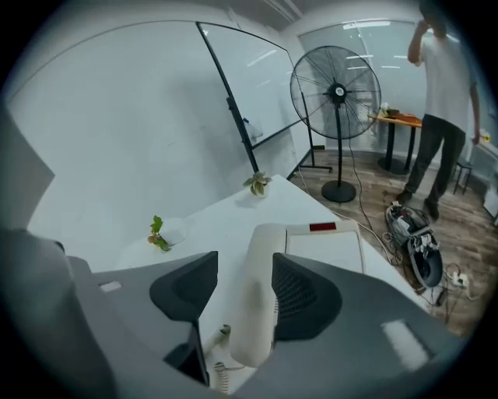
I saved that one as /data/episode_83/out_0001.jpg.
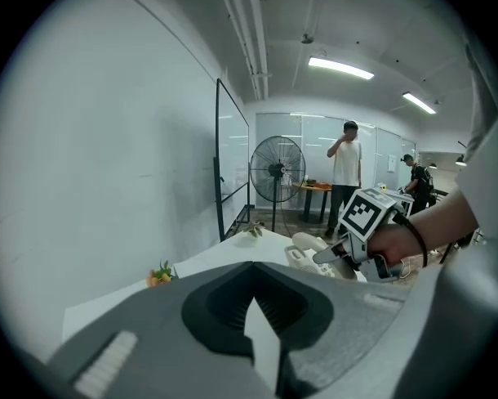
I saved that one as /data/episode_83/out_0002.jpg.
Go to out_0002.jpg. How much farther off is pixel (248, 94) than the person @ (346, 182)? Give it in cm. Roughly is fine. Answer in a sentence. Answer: The depth gap between the person @ (346, 182) and the farther pixel (248, 94) is 96 centimetres.
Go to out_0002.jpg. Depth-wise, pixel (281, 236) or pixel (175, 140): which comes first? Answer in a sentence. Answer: The nearer to the camera, of pixel (281, 236) and pixel (175, 140), is pixel (281, 236).
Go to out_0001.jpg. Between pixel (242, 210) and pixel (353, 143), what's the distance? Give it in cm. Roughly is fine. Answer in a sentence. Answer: Measured in 3D, the distance from pixel (242, 210) to pixel (353, 143) is 267 centimetres.
